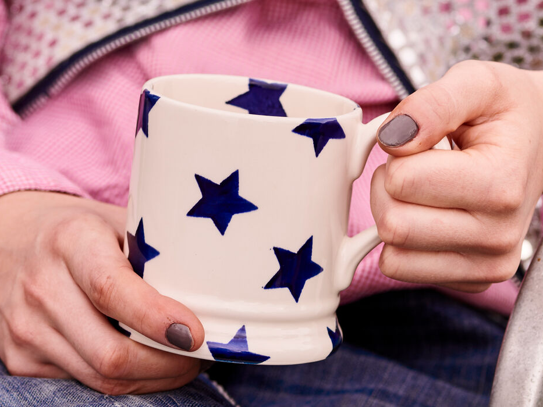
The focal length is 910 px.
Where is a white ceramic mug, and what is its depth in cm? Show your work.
Location: (249, 211)
Edge pixels: (224, 77), (276, 363)
Apparent size = √((276 − 224)² + (363 − 77)²) = 291 px
Actual size ≈ 10.6 cm
Depth = focal length × actual size ÷ apparent size = 910 × 10.6 ÷ 291 = 33.1 cm
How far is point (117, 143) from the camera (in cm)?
48.2
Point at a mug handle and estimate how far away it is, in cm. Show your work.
Location: (369, 234)
Edge pixels: (347, 286), (371, 120)
Apparent size = √((371 − 347)² + (286 − 120)²) = 168 px
Actual size ≈ 6.5 cm
Depth = focal length × actual size ÷ apparent size = 910 × 6.5 ÷ 168 = 35.2 cm
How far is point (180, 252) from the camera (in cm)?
33.3
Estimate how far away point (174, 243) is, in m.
0.333
